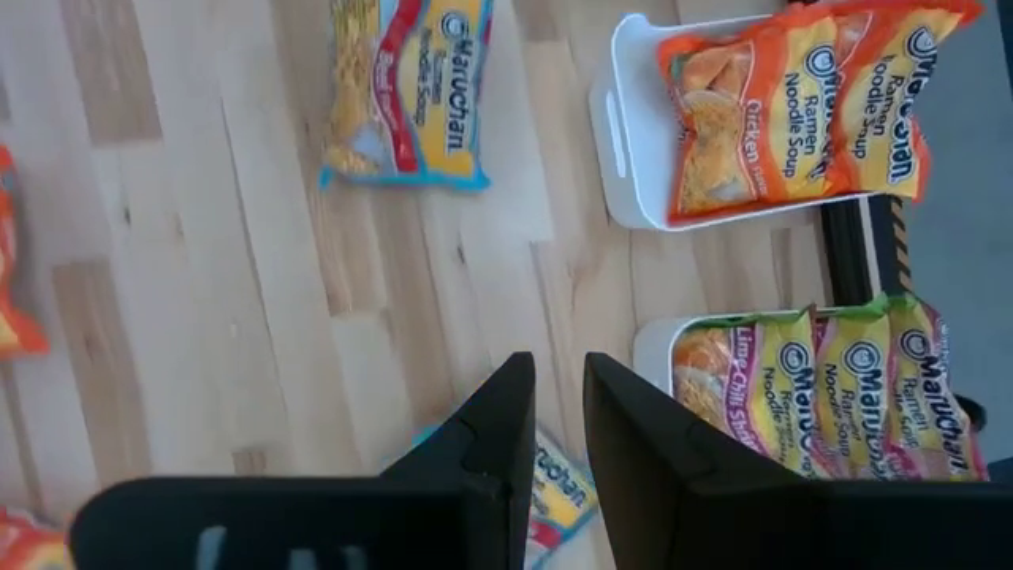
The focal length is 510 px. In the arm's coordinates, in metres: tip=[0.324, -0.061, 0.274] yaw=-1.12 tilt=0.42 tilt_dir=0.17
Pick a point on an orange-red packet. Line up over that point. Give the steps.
Orange-red packet: at (22, 339)
Where the gripper would land: (481, 329)
Error right in the picture ≈ -0.281 m
Error up in the picture ≈ -0.005 m
Picture right, in the arm's axes = (cos(yaw), sin(yaw)) = (cos(-1.12), sin(-1.12)) = (0.436, -0.900)
Picture up, in the arm's axes = (-sin(yaw), cos(yaw)) = (0.900, 0.436)
Move = error right · picture right + error up · picture up = -0.281 · (0.436, -0.900) + (-0.005) · (0.900, 0.436) = (-0.127, 0.251) m
New position = tip + move = (0.324, -0.061) + (-0.127, 0.251) = (0.197, 0.190) m
Distance to move = √((-0.127)² + 0.251²) = 0.281 m
Lined up to begin with (within 0.02 m)? 0.281 ≥ 0.02, so no
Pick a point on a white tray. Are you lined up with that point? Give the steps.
White tray: at (635, 195)
Where the gripper would land: (481, 329)
Error right in the picture ≈ 0.092 m
Error up in the picture ≈ 0.089 m
Picture right, in the arm's axes = (cos(yaw), sin(yaw)) = (cos(-1.12), sin(-1.12)) = (0.436, -0.900)
Picture up, in the arm's axes = (-sin(yaw), cos(yaw)) = (0.900, 0.436)
Move = error right · picture right + error up · picture up = 0.092 · (0.436, -0.900) + 0.089 · (0.900, 0.436) = (0.120, -0.044) m
New position = tip + move = (0.324, -0.061) + (0.120, -0.044) = (0.444, -0.105) m
Distance to move = √(0.120² + (-0.044)²) = 0.128 m
Lined up (within 0.02 m)? 0.128 ≥ 0.02, so no
